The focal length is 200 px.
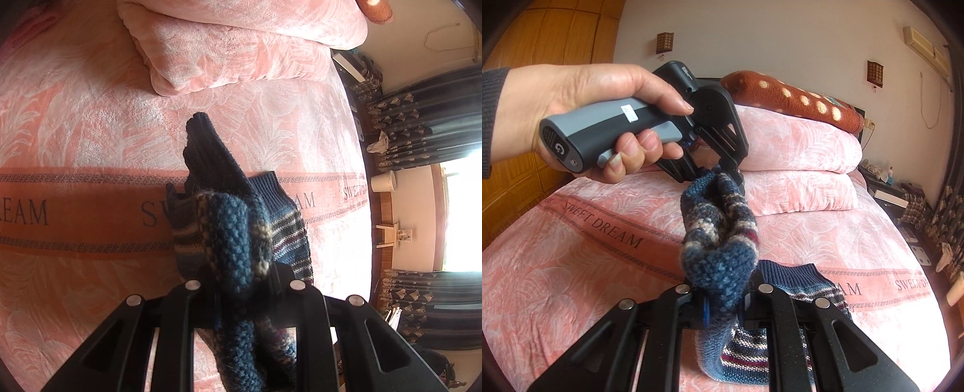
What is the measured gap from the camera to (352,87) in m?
1.64

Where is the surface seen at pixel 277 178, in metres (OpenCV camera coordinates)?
(0.079, -0.039, 0.425)

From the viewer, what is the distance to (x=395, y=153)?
1.73m

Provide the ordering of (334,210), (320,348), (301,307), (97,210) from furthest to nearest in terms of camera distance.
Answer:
(334,210), (97,210), (301,307), (320,348)

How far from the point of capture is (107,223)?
0.815ft

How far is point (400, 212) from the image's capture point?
5.792 ft

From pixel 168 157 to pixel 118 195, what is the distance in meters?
0.11

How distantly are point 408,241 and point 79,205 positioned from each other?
2.60 metres

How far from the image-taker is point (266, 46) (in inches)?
11.75

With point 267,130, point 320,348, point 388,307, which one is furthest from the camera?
point 388,307

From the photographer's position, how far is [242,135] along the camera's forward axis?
0.41 m

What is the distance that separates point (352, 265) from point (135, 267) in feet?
2.25

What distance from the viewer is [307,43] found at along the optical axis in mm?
355

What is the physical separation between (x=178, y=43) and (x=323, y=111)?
0.55 meters

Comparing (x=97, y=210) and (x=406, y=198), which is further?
(x=406, y=198)

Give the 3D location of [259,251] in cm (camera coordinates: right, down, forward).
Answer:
(0.9, 2.8, 9.5)

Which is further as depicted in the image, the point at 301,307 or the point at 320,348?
the point at 301,307

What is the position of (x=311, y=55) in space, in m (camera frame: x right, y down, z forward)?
(0.180, -0.372, 0.390)

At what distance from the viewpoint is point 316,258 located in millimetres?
484

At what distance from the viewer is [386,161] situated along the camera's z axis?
5.992ft

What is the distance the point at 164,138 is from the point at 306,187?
0.36 m

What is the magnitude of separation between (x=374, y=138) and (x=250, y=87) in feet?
7.20
